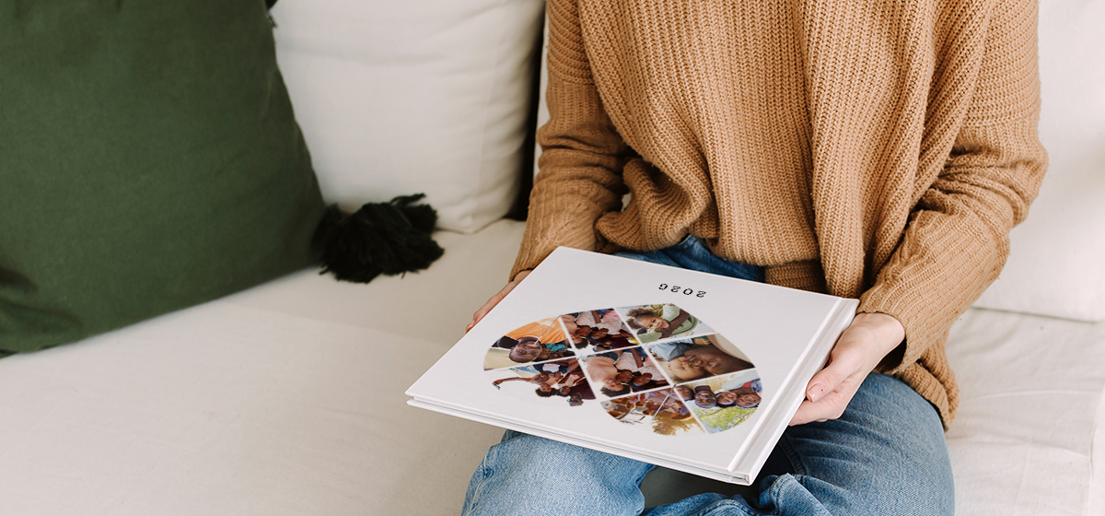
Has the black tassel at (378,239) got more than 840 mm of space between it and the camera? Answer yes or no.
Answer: yes
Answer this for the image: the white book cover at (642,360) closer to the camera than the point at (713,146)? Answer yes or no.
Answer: yes
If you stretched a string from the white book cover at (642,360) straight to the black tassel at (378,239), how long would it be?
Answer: 58.0 cm
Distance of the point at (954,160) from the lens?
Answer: 80.7 cm
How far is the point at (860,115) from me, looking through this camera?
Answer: 78.5 cm
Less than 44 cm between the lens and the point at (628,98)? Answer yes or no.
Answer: no
